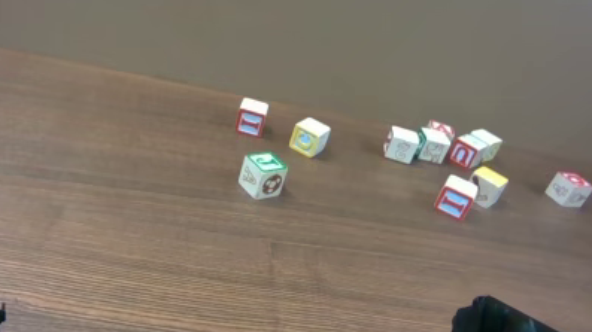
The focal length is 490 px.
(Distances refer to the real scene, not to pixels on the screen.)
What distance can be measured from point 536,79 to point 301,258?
45.8 centimetres

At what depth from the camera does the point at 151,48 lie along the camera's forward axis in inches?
22.85

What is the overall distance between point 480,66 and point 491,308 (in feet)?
2.003

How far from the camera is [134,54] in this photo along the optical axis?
22.88 inches

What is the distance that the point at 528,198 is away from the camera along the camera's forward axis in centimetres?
59.6

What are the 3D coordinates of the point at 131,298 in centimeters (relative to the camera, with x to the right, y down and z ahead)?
(-10.5, 8.5, 30.1)

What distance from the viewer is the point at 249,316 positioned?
32.0 cm

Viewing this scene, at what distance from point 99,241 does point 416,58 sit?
460 millimetres

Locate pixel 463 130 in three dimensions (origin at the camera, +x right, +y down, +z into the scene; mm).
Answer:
(228, -50, 700)

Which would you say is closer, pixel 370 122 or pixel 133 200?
pixel 133 200

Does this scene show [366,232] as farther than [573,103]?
No

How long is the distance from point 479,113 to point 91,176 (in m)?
0.520

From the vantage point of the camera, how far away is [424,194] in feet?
1.749

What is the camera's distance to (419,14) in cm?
60.0

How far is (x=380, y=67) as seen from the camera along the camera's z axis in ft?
2.078

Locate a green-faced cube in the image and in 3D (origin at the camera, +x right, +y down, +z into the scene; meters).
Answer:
(264, 173), at (-0.028, 0.006, 0.421)

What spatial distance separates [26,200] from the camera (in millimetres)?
343

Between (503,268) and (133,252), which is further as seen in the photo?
(503,268)
